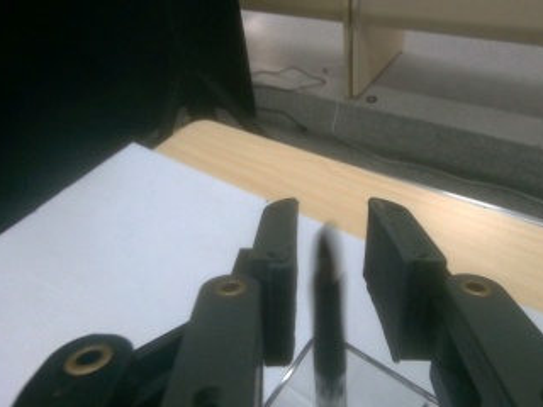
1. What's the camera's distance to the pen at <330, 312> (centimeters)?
9.9 cm.
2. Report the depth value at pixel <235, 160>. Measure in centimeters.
42.4 cm.
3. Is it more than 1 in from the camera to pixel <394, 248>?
Yep.
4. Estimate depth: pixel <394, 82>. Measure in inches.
69.4 in.
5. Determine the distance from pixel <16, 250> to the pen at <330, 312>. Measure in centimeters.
34.1 cm.
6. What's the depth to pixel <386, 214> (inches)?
3.6 in.
